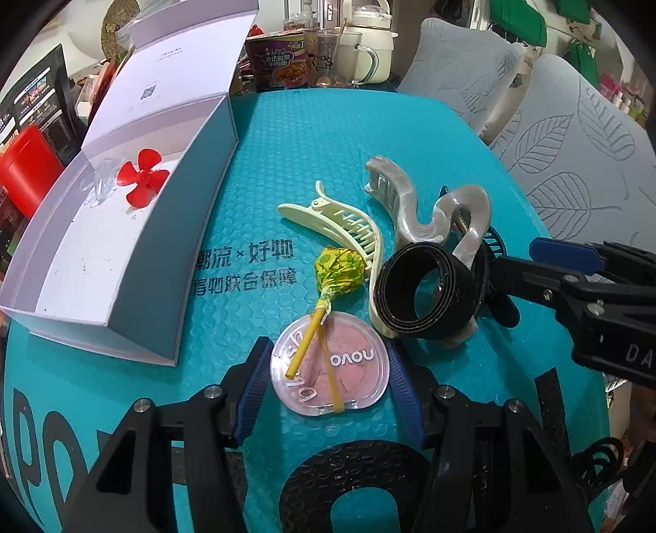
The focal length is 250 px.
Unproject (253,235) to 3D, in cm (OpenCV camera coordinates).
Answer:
(-4.8, -2.7, 16.0)

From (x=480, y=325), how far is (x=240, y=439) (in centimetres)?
13.9

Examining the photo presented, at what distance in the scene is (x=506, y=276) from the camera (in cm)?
10.0

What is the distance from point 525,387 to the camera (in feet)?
0.35

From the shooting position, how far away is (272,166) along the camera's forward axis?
196 mm

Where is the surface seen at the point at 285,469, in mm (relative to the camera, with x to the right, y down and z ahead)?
(-19, 91, 93)

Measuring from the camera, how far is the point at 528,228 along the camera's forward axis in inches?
6.47

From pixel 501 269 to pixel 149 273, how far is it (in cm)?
17.1

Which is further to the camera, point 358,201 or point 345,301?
point 358,201

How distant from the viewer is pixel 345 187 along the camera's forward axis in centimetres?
18.2

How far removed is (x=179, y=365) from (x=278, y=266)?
0.272 ft

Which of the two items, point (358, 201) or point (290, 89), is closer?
point (358, 201)

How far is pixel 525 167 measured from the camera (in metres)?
0.25

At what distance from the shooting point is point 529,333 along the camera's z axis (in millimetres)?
124

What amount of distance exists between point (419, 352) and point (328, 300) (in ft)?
0.19

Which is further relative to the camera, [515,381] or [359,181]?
[359,181]

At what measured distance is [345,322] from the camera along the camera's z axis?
0.391 feet
